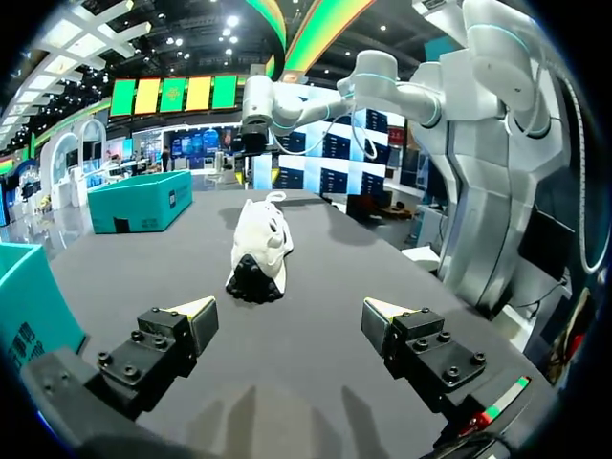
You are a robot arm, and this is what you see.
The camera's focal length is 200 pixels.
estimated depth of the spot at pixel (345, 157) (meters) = 2.610
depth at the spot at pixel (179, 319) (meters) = 0.069
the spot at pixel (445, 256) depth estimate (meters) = 0.643
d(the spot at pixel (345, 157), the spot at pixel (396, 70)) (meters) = 2.326
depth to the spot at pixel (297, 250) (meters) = 0.451
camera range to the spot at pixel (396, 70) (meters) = 0.379
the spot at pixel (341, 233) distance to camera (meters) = 0.559
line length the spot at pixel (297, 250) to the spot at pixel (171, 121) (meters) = 6.680
